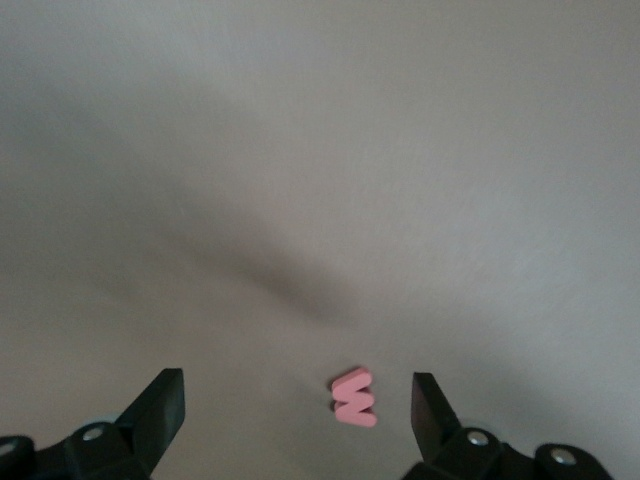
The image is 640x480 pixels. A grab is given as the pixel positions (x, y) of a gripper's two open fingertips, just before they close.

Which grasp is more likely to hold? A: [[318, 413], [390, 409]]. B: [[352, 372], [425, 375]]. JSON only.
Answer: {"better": "A", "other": "finger_hits_object"}

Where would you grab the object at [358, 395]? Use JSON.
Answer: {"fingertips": [[314, 400], [390, 391]]}

